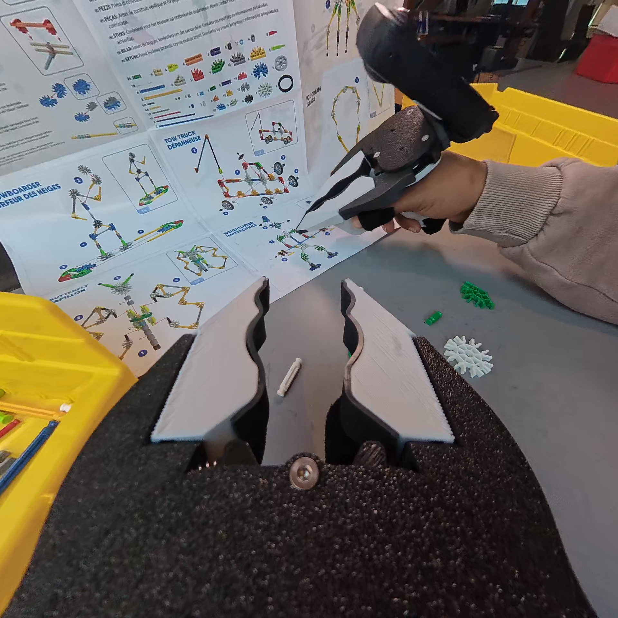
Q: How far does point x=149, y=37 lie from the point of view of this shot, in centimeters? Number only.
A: 22.4
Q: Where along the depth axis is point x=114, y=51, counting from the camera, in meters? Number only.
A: 0.219
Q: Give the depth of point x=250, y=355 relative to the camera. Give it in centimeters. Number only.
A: 8.5
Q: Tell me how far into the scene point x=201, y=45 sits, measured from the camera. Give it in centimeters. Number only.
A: 24.7
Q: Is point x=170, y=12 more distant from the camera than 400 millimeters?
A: No.
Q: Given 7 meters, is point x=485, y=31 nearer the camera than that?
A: Yes.
